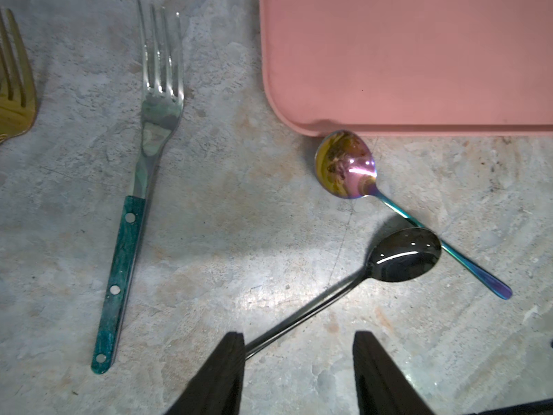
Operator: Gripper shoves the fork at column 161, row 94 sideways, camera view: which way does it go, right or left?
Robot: left
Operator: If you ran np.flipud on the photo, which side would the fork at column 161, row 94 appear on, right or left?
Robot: left
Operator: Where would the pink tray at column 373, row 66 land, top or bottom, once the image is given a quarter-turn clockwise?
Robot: bottom
